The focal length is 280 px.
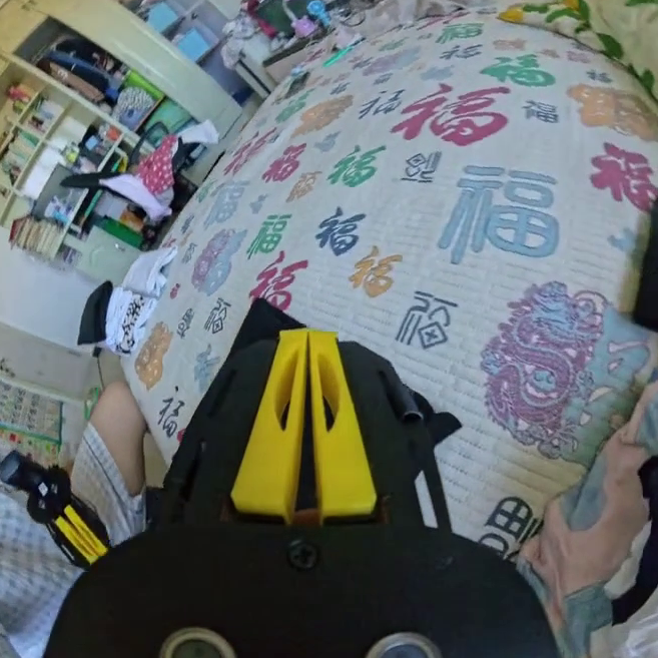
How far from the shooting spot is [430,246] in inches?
12.42

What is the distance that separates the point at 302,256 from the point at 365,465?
388 millimetres

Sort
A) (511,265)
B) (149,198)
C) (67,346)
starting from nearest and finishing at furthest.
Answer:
(511,265) → (149,198) → (67,346)

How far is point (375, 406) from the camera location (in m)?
0.082

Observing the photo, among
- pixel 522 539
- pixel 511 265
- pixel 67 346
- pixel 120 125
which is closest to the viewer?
pixel 522 539

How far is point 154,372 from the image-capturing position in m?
0.581

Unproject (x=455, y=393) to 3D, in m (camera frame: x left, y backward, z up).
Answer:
(-0.121, -0.248, -0.059)

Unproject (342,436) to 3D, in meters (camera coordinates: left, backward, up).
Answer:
(-0.004, -0.073, -0.029)

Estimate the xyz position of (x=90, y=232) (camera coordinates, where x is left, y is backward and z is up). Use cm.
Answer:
(186.6, -164.5, 79.0)

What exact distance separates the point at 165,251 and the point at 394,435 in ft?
2.918

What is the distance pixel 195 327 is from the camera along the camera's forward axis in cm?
53.3

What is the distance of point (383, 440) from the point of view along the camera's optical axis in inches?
2.84

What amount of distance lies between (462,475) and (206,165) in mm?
2763

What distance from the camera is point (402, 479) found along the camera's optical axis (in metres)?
0.063

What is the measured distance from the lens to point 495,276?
26.4 centimetres

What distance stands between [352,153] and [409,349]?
0.383 m

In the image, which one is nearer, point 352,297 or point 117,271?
point 352,297

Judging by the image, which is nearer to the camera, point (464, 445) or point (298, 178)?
point (464, 445)

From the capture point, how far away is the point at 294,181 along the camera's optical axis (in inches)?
20.77

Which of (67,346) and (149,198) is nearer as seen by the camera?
(149,198)

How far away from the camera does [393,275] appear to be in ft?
1.078

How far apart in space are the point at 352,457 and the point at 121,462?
688 mm

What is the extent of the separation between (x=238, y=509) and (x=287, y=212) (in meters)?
0.513
